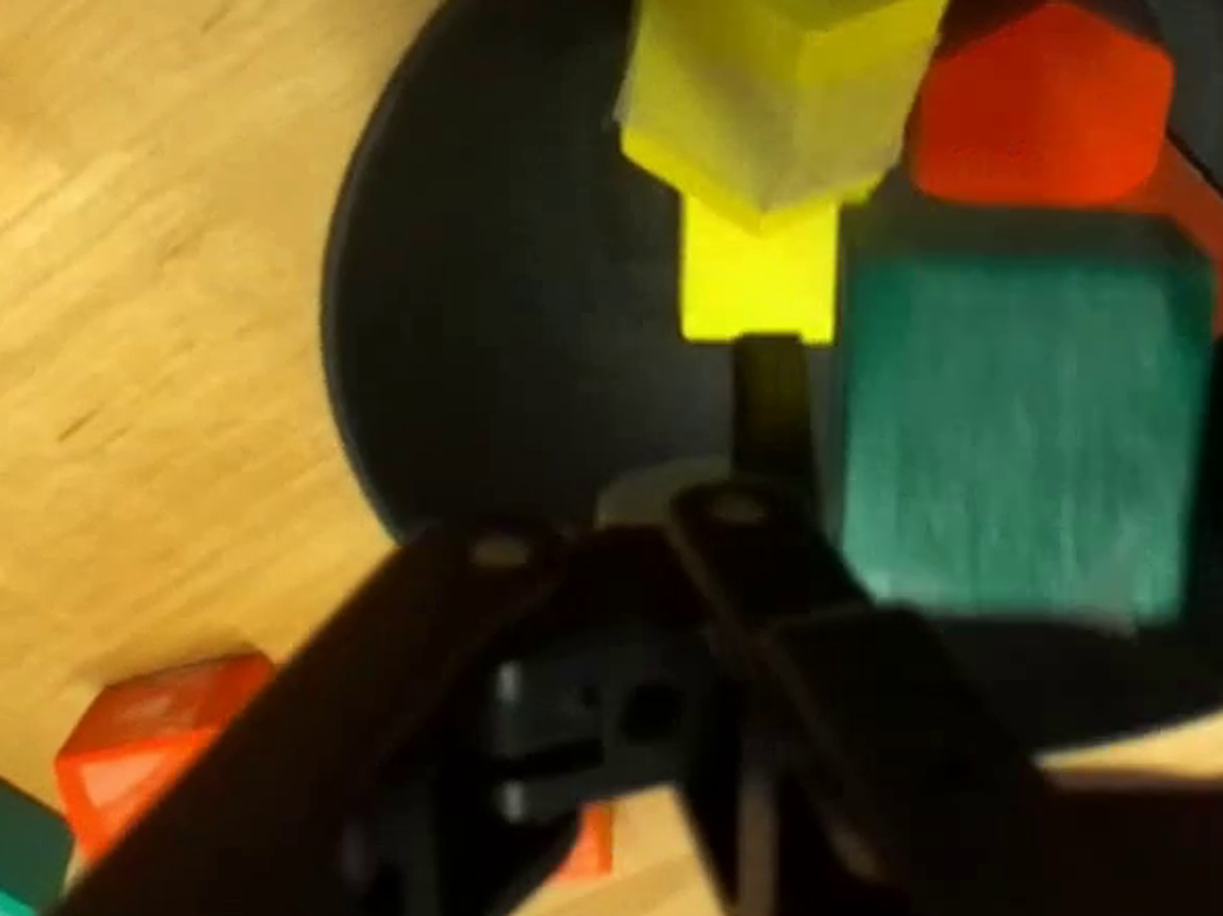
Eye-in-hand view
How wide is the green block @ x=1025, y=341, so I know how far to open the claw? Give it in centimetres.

3.8 cm.

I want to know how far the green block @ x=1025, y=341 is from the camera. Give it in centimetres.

16.0 cm.

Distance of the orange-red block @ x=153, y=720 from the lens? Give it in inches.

12.6 in.

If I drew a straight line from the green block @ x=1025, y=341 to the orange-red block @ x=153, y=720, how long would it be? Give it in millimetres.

235 mm.

